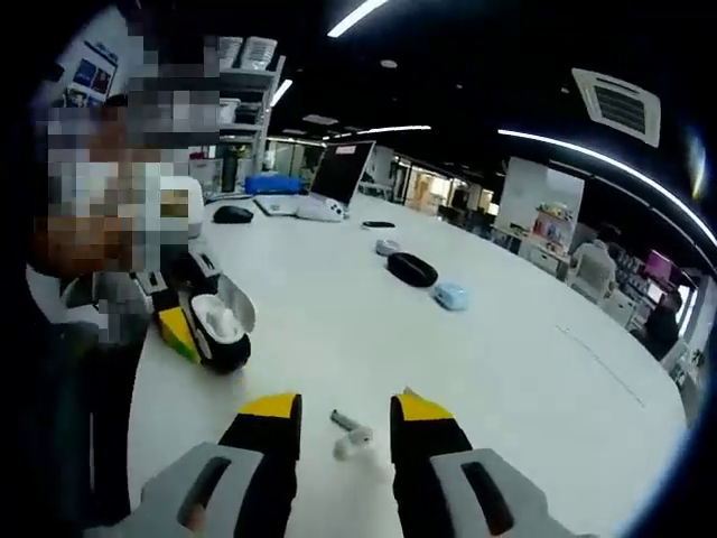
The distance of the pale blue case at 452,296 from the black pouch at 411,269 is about 0.08 metres.
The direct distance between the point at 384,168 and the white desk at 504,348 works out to 6.08 metres.
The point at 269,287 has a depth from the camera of 0.27 metres.
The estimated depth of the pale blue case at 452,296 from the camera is 0.29 metres.
